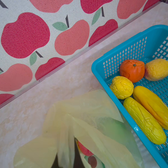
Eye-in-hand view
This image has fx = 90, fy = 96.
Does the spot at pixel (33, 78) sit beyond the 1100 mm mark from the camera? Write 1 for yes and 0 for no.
0

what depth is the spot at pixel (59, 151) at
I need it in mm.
About 69 mm

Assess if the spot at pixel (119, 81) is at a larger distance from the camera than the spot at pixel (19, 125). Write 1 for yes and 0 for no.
0

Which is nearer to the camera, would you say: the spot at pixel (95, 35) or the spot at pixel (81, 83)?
The spot at pixel (81, 83)

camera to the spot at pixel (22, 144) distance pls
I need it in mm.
About 341 mm

